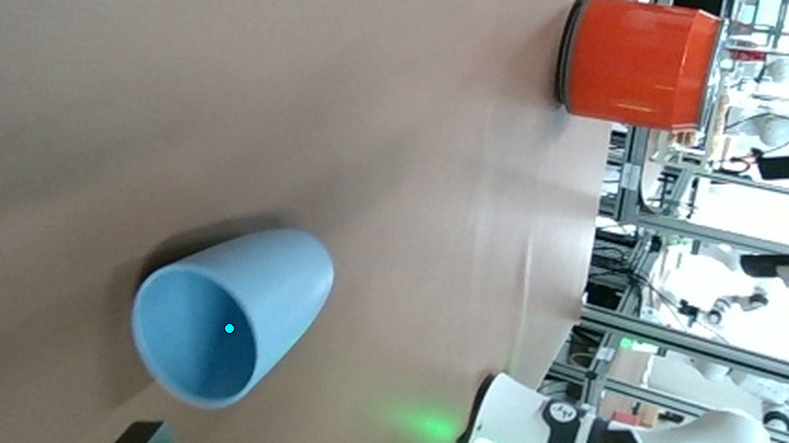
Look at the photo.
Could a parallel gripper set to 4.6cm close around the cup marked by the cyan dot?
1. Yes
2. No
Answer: 2
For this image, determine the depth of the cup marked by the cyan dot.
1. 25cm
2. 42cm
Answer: 2
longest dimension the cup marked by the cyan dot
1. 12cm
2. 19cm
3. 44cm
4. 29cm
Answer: 1
